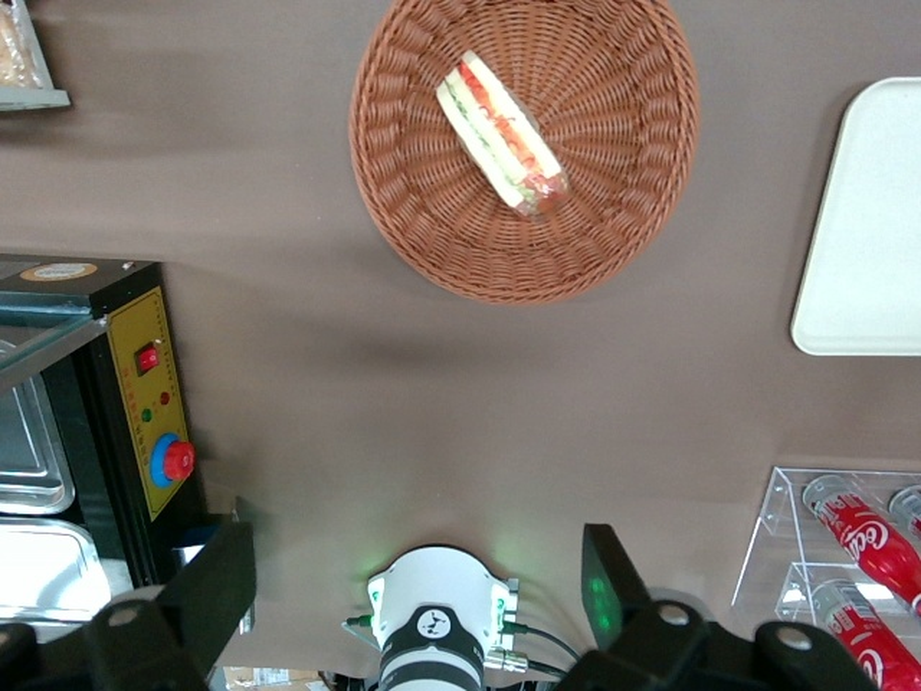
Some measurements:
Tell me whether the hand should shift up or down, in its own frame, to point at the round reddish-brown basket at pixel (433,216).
up
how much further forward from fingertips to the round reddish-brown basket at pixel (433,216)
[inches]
approximately 15.9 inches
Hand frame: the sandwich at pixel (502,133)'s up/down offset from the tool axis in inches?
up by 6.9 inches
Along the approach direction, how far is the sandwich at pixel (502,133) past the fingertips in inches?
approximately 11.8 inches
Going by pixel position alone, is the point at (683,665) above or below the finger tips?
below
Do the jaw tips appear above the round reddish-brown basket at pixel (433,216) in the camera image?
no
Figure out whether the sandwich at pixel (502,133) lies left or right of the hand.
right
